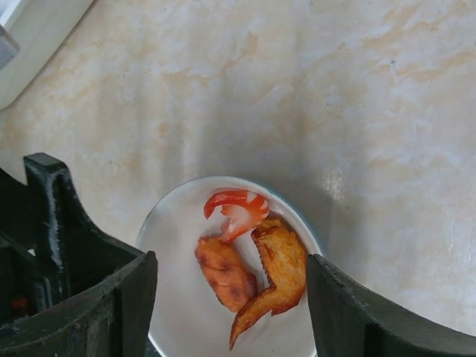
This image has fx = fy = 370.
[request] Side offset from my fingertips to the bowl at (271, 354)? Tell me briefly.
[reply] Maybe 2.7 cm to the right.
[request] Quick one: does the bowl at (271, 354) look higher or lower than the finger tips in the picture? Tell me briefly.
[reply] The bowl at (271, 354) is lower in the picture.
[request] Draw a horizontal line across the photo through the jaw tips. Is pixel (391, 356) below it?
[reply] Yes.
